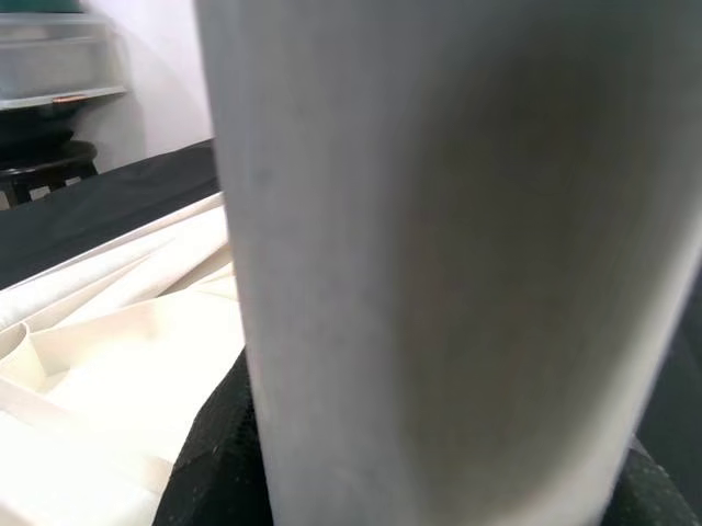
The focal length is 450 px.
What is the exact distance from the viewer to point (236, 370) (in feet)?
0.25

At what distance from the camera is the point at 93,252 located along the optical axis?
321 millimetres

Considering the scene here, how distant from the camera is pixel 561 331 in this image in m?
0.06

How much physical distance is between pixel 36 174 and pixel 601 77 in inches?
40.79

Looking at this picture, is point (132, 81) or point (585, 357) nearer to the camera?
point (585, 357)

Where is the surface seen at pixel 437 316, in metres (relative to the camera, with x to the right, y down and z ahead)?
(0.010, 0.007, 0.054)

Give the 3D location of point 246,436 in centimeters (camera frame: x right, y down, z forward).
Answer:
(-1.6, 2.6, 6.6)

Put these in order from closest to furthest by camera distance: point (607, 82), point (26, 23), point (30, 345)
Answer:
point (607, 82) → point (30, 345) → point (26, 23)

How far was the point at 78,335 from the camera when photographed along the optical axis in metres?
0.27

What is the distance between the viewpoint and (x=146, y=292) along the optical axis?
308mm

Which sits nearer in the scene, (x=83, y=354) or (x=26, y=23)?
(x=83, y=354)

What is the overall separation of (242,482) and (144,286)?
0.28 metres

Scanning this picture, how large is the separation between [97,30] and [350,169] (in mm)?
1072

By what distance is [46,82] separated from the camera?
0.81 meters

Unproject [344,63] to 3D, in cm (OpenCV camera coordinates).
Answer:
(-0.1, -2.2, 4.9)

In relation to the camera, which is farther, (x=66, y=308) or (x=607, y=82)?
(x=66, y=308)

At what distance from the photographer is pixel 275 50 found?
0.165ft

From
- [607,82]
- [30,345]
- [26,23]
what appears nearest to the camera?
[607,82]

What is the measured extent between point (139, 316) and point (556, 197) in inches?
11.31

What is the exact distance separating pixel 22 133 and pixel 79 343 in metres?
0.77

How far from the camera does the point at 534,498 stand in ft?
0.21

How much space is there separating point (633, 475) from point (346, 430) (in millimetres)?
43

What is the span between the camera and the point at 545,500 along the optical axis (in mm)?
64
